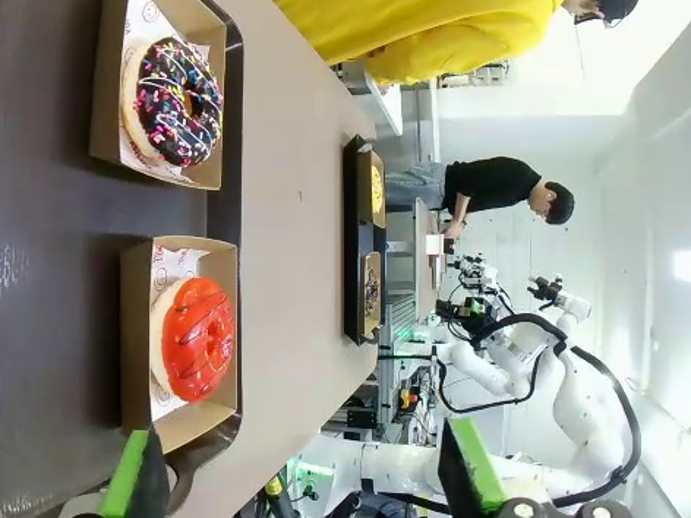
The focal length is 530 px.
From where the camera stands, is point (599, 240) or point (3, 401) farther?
point (599, 240)

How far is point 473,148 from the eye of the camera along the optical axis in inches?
178.87

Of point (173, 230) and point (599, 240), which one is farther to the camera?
point (599, 240)

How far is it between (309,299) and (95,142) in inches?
18.93

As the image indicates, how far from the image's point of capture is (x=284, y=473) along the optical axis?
98.5 centimetres

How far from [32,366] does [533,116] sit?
4436 millimetres

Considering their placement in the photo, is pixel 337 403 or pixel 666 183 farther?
pixel 666 183

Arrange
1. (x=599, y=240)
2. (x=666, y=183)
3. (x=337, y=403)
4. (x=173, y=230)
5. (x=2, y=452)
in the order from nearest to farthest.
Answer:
(x=2, y=452) < (x=173, y=230) < (x=337, y=403) < (x=666, y=183) < (x=599, y=240)

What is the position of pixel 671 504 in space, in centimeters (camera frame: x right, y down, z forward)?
(212.7, 155.5, 270.6)

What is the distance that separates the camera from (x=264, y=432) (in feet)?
1.92

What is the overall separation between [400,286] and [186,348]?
95.48 inches

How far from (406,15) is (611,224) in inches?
155.44

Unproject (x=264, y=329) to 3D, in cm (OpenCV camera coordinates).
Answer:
(-9.1, 8.0, 58.7)

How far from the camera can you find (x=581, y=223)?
4.39 meters

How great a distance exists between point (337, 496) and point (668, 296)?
9.894 feet

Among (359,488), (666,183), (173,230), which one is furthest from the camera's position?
(666,183)

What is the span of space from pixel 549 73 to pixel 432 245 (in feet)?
7.44

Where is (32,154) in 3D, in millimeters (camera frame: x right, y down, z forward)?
(-174, -60, 258)

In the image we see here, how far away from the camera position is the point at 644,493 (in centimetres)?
311.9

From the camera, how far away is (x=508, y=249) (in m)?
4.53

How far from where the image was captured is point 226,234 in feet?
1.51

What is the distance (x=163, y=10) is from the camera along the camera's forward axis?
35.2 cm

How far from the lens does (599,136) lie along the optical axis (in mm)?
4128
